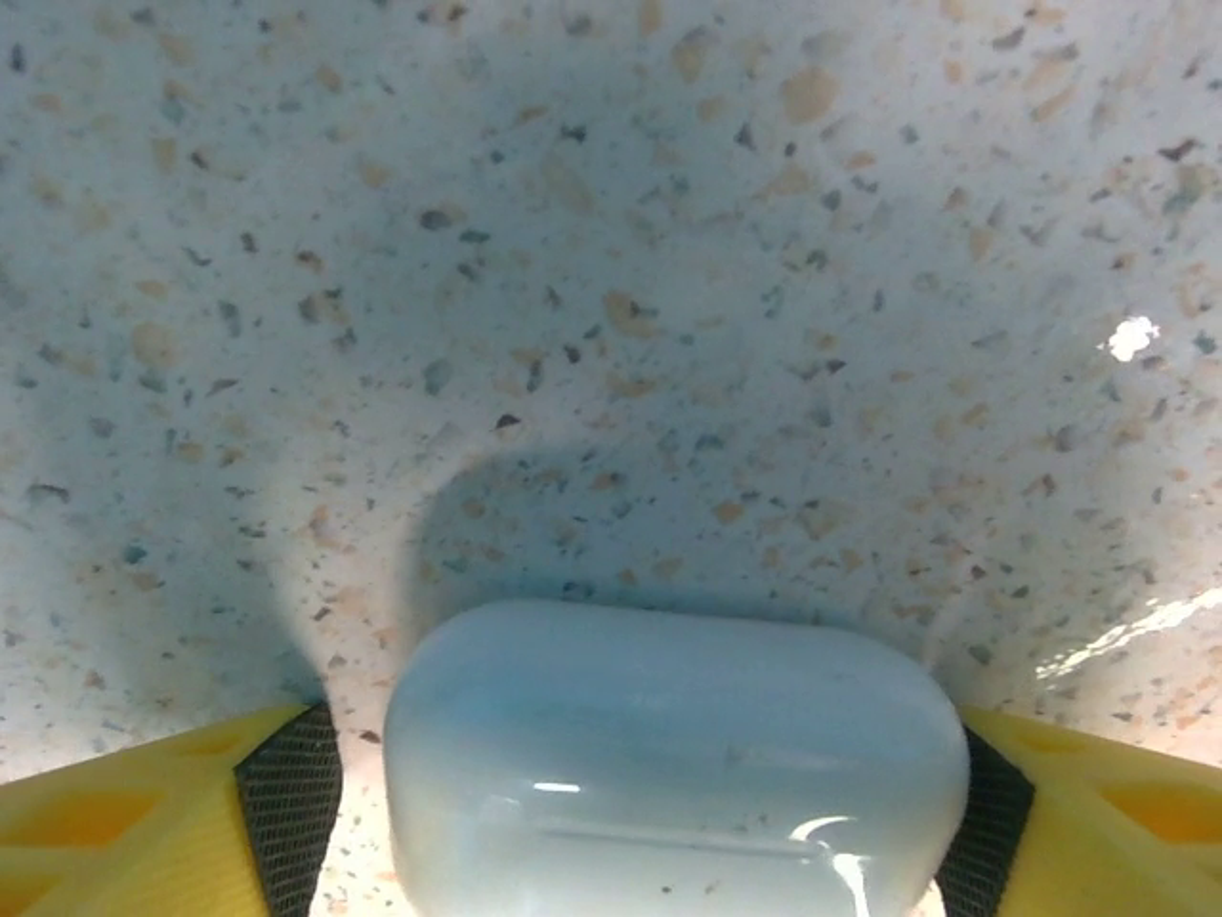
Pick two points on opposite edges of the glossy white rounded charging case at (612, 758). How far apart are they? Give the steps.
Real size ≈ 5.9 cm
Edges: (384, 758), (969, 758)
Size in pixels = 969 - 384 = 585 px
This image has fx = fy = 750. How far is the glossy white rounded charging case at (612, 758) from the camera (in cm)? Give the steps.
Distance from the camera = focal length * real size / size in pixels = 750 * 5.9 / 585 = 7.6 cm
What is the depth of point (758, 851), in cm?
7.3
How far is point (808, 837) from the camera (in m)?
0.073
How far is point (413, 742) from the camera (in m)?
0.074
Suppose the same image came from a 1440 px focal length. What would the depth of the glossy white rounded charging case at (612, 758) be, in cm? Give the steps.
Distance from the camera = focal length * real size / size in pixels = 1440 * 5.9 / 585 = 14.5 cm
